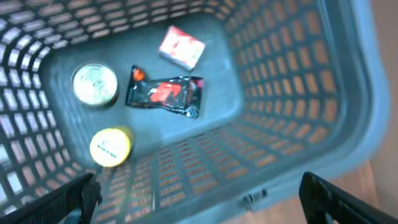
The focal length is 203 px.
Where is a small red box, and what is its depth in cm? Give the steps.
Position in the image: (181, 48)
Endpoints: (164, 38), (199, 58)
Span in the image = sqrt((199 - 164)^2 + (58 - 38)^2) = 40 px
Actual span ≈ 7.4 cm
Distance = focal length * actual span / span in the image = 203 * 7.4 / 40 = 37.6 cm
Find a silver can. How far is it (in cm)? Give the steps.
Position in the image: (94, 83)
Endpoints: (94, 63), (94, 105)
Span in the image = 105 - 63 = 42 px
Actual span ≈ 7.5 cm
Distance = focal length * actual span / span in the image = 203 * 7.5 / 42 = 36.2 cm
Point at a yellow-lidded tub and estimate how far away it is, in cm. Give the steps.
Position in the image: (111, 146)
Endpoints: (90, 146), (132, 146)
Span in the image = 132 - 90 = 42 px
Actual span ≈ 6.2 cm
Distance = focal length * actual span / span in the image = 203 * 6.2 / 42 = 30.0 cm
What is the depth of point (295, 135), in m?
0.266
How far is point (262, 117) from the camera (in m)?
0.362
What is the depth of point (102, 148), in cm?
30.1
